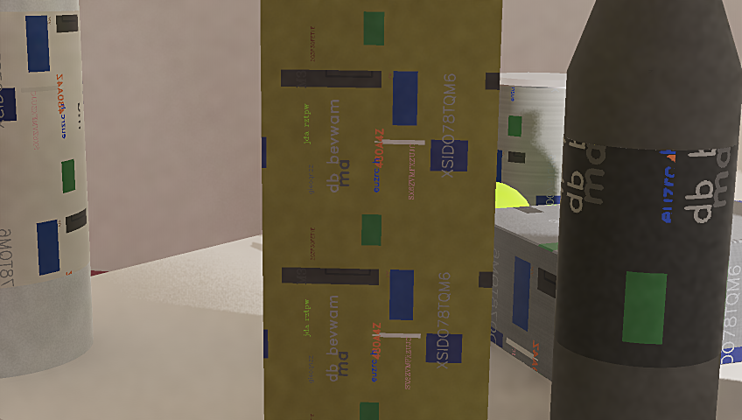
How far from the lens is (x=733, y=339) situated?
48.0 centimetres

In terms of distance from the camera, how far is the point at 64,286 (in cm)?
46.8

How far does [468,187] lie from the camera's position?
303mm

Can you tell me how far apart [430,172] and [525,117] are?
1.297 feet

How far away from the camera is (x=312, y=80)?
0.979 ft

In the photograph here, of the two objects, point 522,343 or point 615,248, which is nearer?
point 615,248

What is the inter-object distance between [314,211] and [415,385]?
0.061 metres

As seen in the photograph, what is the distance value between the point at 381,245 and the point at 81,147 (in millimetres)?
218

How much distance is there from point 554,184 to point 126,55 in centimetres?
348.6

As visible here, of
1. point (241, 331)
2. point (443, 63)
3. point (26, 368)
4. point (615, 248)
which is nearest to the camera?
point (443, 63)

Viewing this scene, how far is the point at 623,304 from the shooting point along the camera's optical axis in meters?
0.359

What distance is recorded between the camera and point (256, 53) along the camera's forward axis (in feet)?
12.719

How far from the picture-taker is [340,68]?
29.7 centimetres

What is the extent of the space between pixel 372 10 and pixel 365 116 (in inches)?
1.17

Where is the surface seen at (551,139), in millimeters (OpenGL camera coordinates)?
(117, 46, -686)

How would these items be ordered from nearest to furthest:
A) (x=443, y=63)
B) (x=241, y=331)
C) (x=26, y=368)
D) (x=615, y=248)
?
(x=443, y=63)
(x=615, y=248)
(x=26, y=368)
(x=241, y=331)

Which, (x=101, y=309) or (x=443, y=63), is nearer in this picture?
(x=443, y=63)

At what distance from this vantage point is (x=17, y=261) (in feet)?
1.470

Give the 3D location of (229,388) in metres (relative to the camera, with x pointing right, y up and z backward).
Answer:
(-0.060, -0.075, -0.446)

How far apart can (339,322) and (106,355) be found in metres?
0.207

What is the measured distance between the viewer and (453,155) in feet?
0.988

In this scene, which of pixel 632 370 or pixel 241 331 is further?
pixel 241 331

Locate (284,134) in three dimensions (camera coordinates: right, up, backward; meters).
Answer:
(-0.025, 0.022, -0.302)
